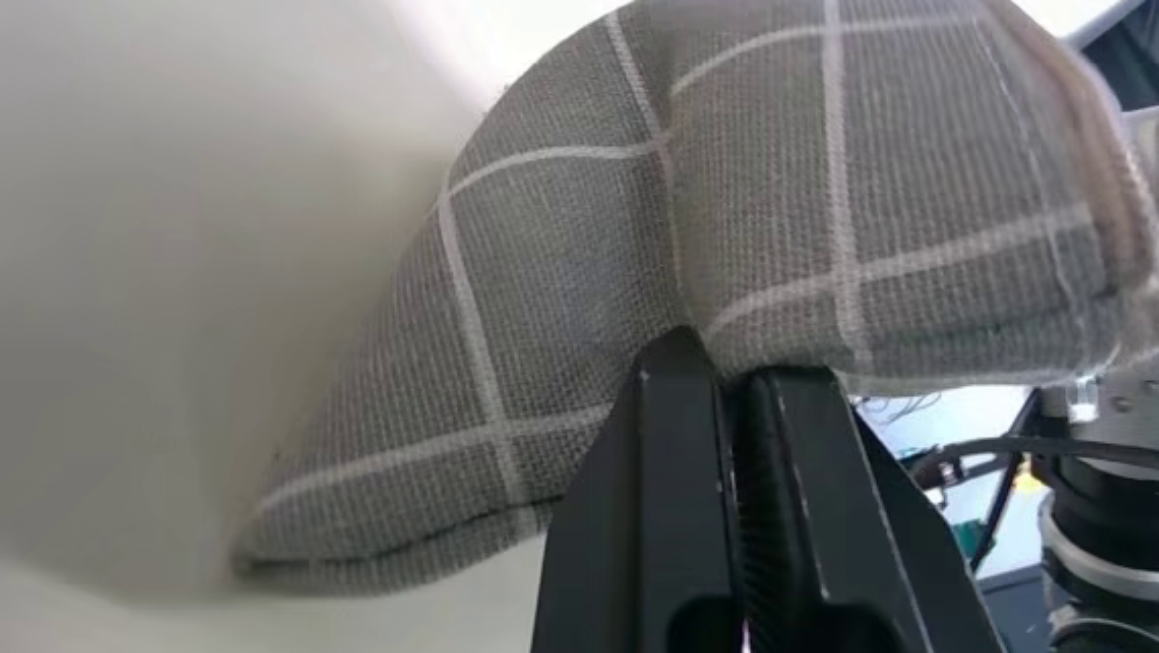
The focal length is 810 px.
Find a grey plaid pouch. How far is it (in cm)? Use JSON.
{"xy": [861, 177], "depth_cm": 9.1}
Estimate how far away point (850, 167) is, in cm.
9.2
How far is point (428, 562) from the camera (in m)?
0.092
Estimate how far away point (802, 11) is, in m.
0.112
